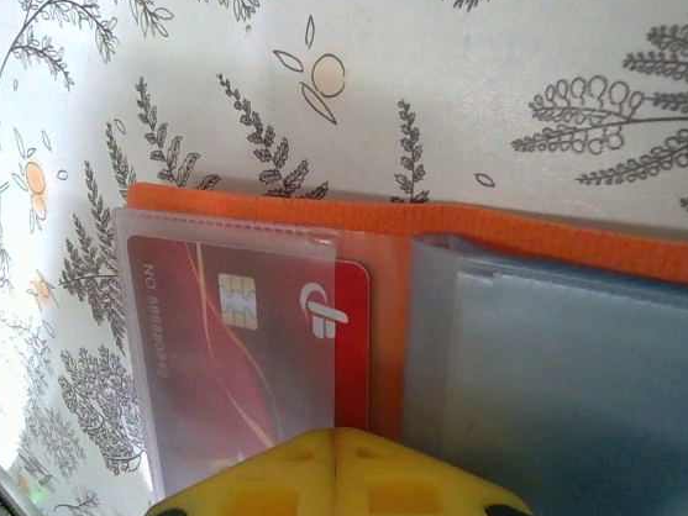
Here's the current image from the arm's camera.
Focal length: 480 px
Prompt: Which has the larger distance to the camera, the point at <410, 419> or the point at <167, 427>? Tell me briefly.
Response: The point at <167, 427>.

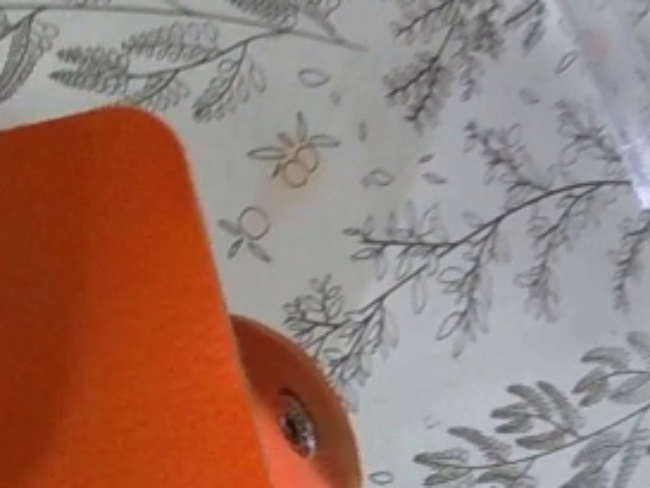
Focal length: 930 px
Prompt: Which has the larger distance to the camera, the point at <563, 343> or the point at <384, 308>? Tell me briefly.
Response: The point at <563, 343>.

